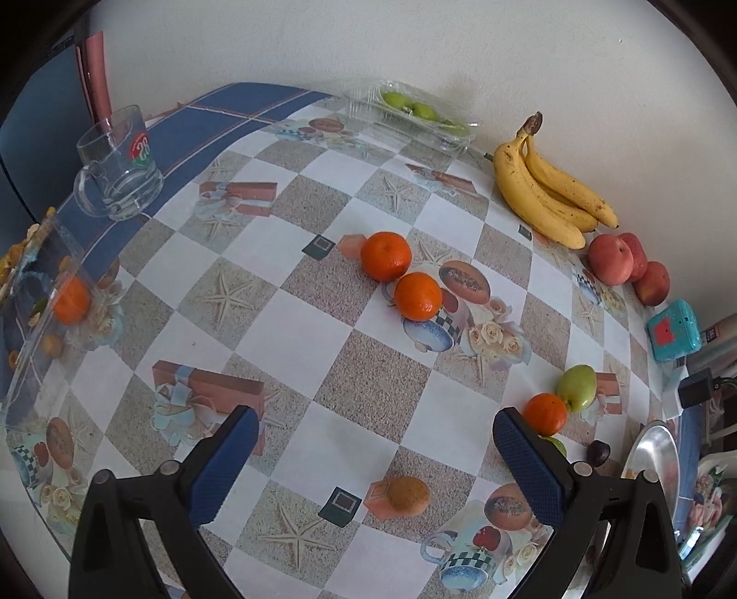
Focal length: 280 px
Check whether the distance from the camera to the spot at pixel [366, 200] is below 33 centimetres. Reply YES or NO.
YES
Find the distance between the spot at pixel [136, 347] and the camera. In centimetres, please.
16.4 centimetres
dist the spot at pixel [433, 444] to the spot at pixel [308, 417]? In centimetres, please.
8.7 centimetres
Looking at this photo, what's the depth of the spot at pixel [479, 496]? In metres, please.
0.169 metres
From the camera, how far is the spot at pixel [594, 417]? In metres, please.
0.212 metres
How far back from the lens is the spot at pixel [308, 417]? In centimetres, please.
17.4 centimetres
